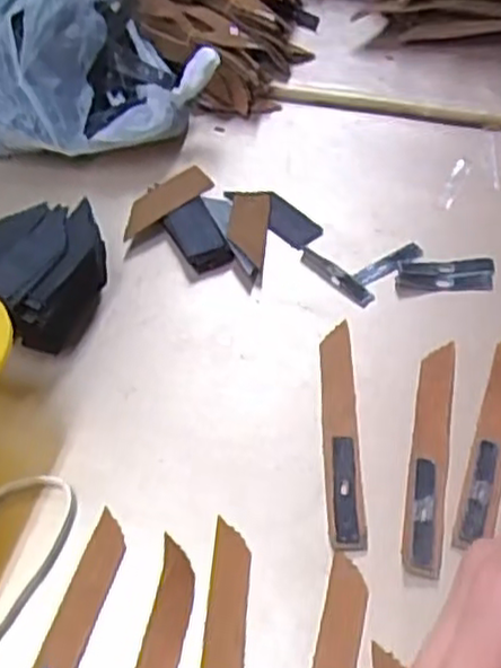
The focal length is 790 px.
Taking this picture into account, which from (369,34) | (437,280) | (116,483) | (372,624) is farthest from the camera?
(369,34)

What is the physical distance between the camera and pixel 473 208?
1.552ft

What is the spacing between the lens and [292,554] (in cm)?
34.3

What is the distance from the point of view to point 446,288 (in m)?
0.434

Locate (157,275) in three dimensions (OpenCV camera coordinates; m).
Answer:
(-0.053, -0.033, 0.447)

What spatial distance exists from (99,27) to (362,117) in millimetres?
181

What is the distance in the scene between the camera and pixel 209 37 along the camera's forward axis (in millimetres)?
536

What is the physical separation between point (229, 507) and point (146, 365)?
0.306ft

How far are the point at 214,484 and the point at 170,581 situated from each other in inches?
1.98

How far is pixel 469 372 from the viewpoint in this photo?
0.398 metres

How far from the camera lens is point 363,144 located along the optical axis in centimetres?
51.3

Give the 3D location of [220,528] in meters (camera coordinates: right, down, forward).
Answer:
(-0.013, 0.087, 0.350)

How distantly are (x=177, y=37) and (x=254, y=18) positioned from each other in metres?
0.064

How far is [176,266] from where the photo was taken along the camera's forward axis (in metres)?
0.451

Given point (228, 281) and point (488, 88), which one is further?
point (488, 88)

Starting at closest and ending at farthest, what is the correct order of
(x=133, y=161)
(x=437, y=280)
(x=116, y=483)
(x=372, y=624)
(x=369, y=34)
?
(x=372, y=624)
(x=116, y=483)
(x=437, y=280)
(x=133, y=161)
(x=369, y=34)

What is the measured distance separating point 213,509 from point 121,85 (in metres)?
0.291

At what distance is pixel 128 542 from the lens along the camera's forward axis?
348mm

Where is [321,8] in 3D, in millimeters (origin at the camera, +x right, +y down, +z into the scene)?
(54, -249, 600)

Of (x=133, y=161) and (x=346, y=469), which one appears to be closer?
(x=346, y=469)

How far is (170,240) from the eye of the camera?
18.09 inches

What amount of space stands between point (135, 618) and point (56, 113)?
310 millimetres

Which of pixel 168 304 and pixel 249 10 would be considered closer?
pixel 168 304
